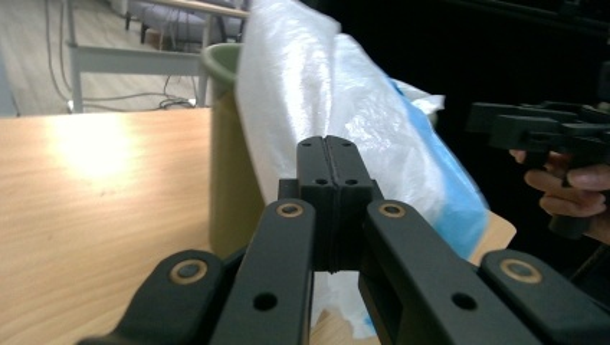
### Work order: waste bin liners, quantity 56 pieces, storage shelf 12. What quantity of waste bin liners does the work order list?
The work order lists 56 pieces.

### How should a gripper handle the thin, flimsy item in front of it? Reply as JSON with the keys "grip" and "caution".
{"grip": "pinch a gathered fold between the fingertips", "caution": "move slowly so it does not tear or snag"}

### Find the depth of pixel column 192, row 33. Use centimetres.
291.1 centimeters

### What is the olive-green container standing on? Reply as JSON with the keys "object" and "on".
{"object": "olive-green container", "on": "wooden table"}

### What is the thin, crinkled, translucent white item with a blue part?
A plastic bag

